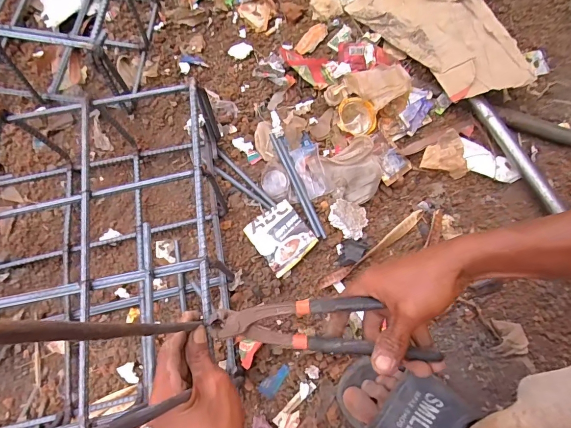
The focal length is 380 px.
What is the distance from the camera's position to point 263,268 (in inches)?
22.33

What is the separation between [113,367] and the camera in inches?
20.76

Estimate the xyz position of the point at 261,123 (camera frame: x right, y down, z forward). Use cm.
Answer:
(-4.0, -15.5, 64.5)

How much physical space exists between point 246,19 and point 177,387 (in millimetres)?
659

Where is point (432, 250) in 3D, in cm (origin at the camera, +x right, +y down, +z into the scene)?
(12.7, 3.2, 32.5)

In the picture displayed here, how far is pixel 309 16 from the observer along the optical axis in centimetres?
73.2

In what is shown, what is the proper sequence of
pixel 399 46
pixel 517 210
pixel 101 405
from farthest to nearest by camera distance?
1. pixel 399 46
2. pixel 517 210
3. pixel 101 405

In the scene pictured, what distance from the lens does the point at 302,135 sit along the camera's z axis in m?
0.64

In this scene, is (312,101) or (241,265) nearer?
(241,265)

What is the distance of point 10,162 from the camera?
61.9 centimetres

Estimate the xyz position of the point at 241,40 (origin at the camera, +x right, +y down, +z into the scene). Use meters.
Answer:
(-0.084, -0.329, 0.713)

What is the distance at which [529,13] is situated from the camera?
72.1 cm

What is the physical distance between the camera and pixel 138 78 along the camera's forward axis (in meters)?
0.66

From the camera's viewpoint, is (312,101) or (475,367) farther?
(312,101)

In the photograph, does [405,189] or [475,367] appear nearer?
[475,367]

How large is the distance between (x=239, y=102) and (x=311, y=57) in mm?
172

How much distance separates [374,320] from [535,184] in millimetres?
393

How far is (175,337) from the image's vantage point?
34.4 centimetres

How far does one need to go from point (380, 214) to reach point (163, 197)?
1.162 feet

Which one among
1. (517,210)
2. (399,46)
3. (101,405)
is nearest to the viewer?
(101,405)

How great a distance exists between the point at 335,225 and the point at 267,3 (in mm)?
467

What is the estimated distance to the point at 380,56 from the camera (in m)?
0.66

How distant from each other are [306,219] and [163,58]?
39.4 cm
